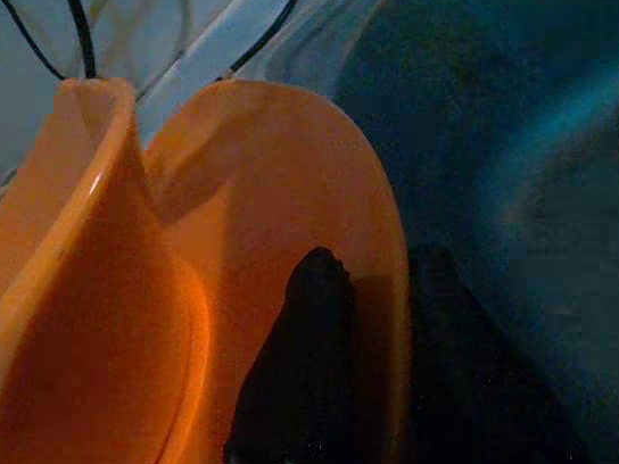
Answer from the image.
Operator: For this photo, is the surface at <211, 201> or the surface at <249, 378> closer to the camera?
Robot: the surface at <249, 378>
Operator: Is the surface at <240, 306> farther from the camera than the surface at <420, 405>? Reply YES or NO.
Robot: YES
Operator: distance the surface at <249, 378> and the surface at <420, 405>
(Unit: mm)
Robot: 26 millimetres
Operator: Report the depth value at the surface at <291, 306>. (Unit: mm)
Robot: 76 millimetres
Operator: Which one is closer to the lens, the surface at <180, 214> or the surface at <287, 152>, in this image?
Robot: the surface at <287, 152>
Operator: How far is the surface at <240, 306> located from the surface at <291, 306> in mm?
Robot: 61 millimetres
